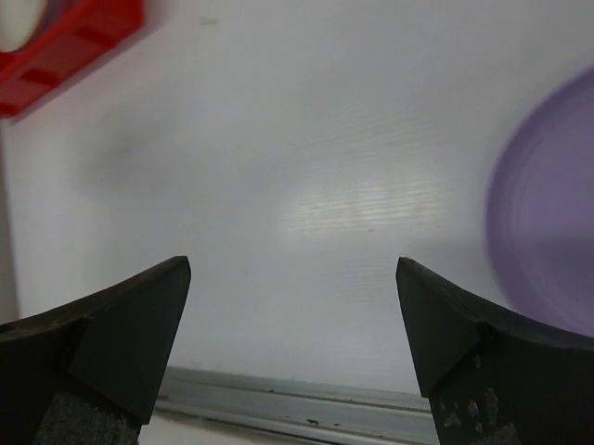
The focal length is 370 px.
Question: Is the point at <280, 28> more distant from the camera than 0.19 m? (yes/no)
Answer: Yes

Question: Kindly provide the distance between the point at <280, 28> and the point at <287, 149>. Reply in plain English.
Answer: Somewhere around 0.116 m.

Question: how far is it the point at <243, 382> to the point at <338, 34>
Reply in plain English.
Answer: Best guess: 0.358 m.

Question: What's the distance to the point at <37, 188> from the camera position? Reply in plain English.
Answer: The camera is 0.606 m from the point at <37, 188>.

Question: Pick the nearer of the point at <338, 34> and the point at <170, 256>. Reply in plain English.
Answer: The point at <338, 34>, it seems.

